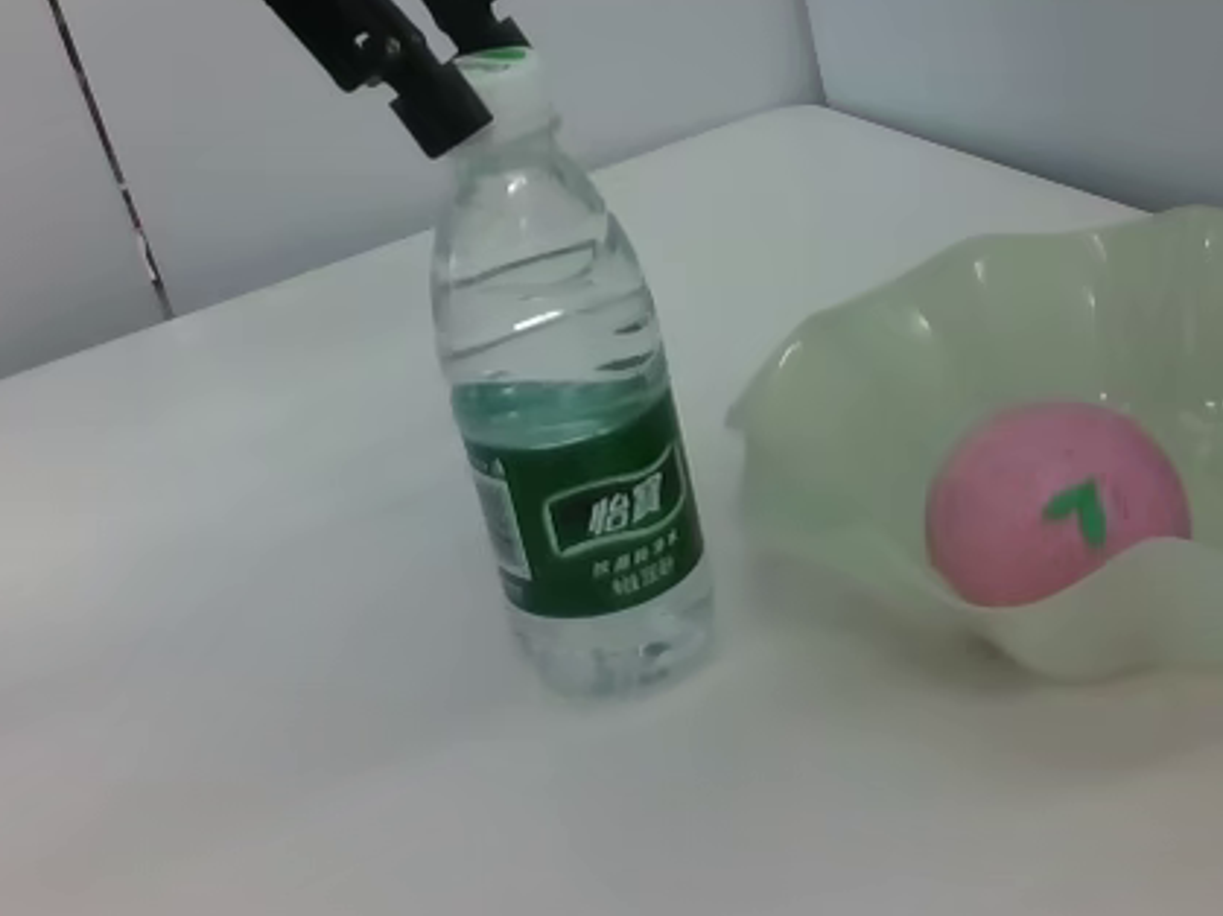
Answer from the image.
> how long the bottle located at x=553, y=348 is? (Unit: centimeters) Return JSON.
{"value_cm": 17.6}
> Does the bottle located at x=553, y=348 stretch wider than 4 centimeters? Return JSON.
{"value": true}
> how far away is the bottle located at x=553, y=348 from the camera in this shot
(Unit: centimeters) Return JSON.
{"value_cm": 45.0}
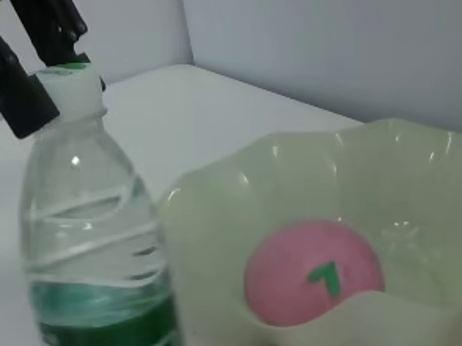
> how far away is the bottle located at x=95, y=249 from the camera in this shot
(Unit: centimeters) Return JSON.
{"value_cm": 35.7}
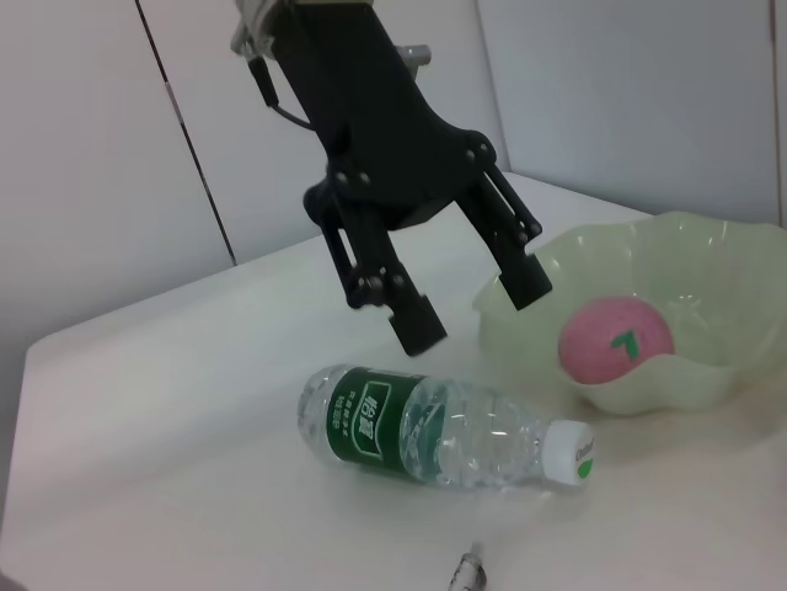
> how far away is the bottle located at x=451, y=434 from the camera in this shot
(Unit: centimeters) Return JSON.
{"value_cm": 40.2}
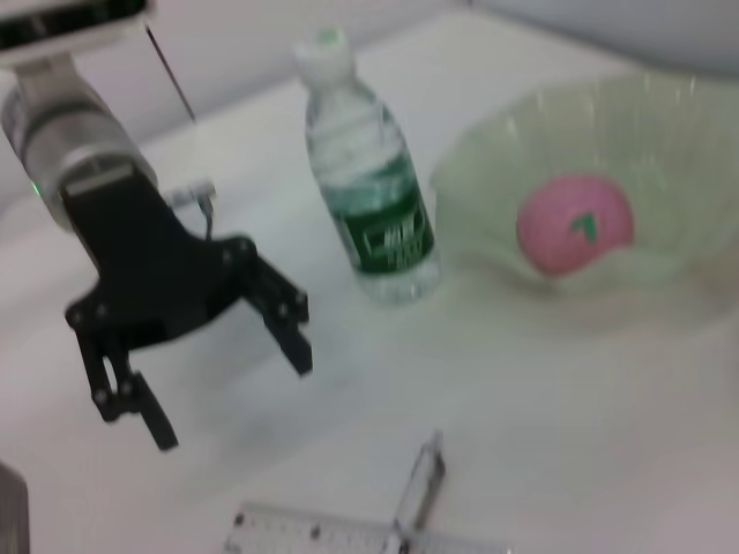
> how far away is the bottle located at x=358, y=150 from the camera in this shot
(Unit: centimeters) Return JSON.
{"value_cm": 39.9}
